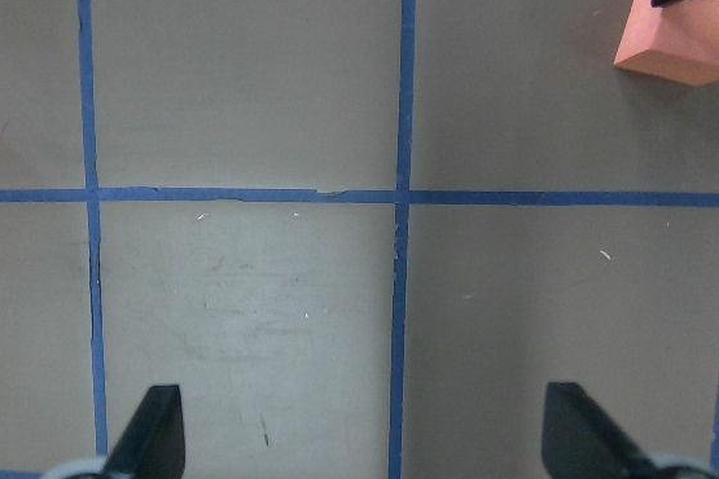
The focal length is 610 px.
<question>Where does the orange block at x=673, y=43 sit relative to the end effector, in its frame, along all three axes?
[A] right by 196 millimetres, up by 119 millimetres, forward by 237 millimetres
[B] left by 196 millimetres, up by 119 millimetres, forward by 237 millimetres
[C] right by 196 millimetres, down by 119 millimetres, forward by 237 millimetres
[D] left by 196 millimetres, down by 119 millimetres, forward by 237 millimetres</question>
<answer>A</answer>
